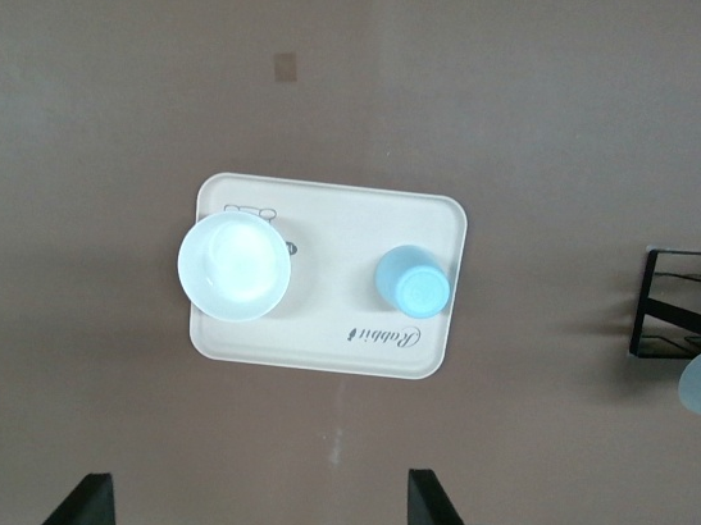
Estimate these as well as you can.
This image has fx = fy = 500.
Prompt: Does the white bowl at [235, 263] fit in 2in of space side to side? Write 1 for yes and 0 for no.
Response: 0

Prompt: What's the distance from my viewpoint to the light blue cup at [412, 281], in inches?
Response: ~19.3in

Prompt: How much is the distance from the cream tray at [318, 346] to the white bowl at [235, 263], in inches?
Response: ~5.6in

